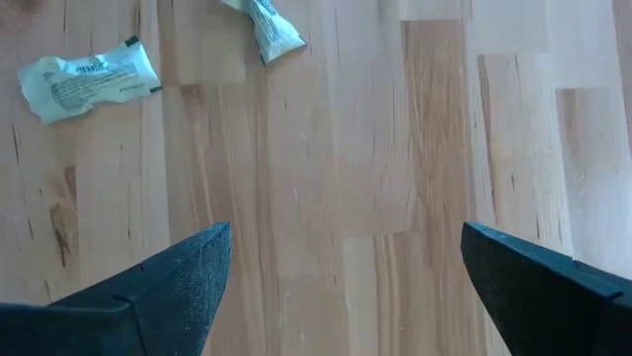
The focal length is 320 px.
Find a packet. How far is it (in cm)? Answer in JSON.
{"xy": [113, 75], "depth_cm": 15.7}
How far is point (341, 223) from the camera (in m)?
0.172
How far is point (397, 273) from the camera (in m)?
0.173
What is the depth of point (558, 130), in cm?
18.7
